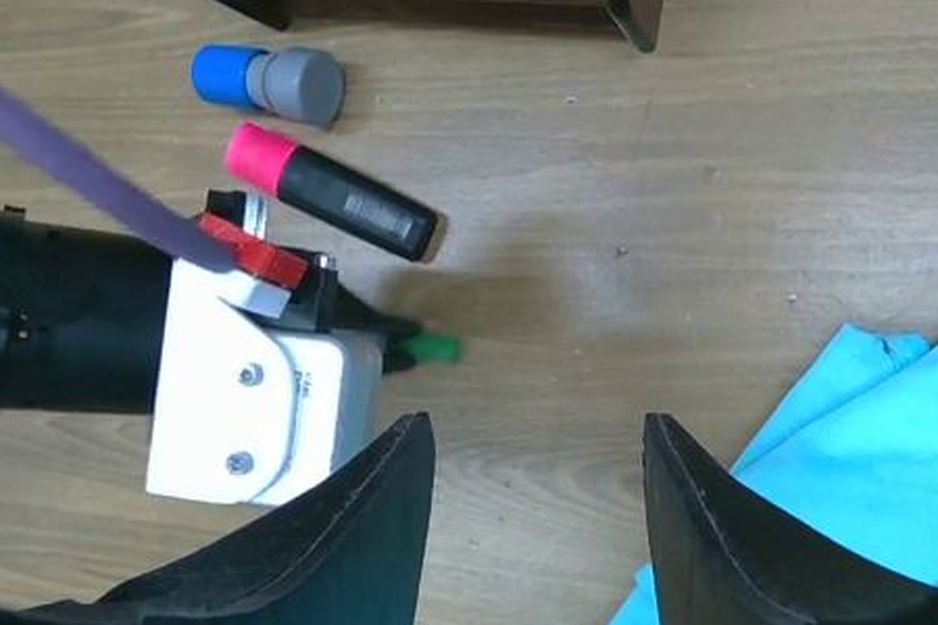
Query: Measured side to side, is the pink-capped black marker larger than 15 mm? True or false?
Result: True.
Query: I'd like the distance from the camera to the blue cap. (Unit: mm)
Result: Around 364 mm.
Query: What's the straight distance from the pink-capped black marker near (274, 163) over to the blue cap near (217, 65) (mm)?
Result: Around 51 mm.
